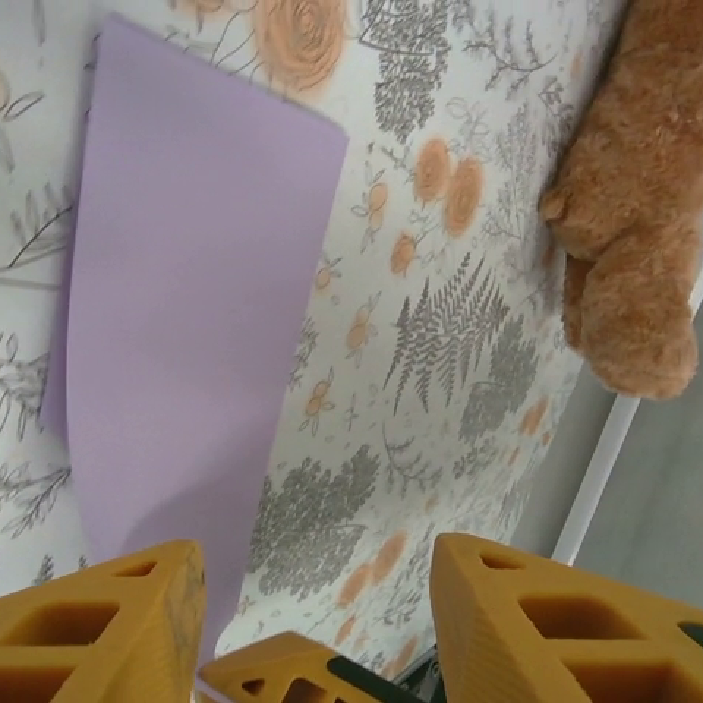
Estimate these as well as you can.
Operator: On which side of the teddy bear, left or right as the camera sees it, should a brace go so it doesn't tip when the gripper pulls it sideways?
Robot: left
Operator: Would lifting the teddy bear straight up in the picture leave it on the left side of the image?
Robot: no
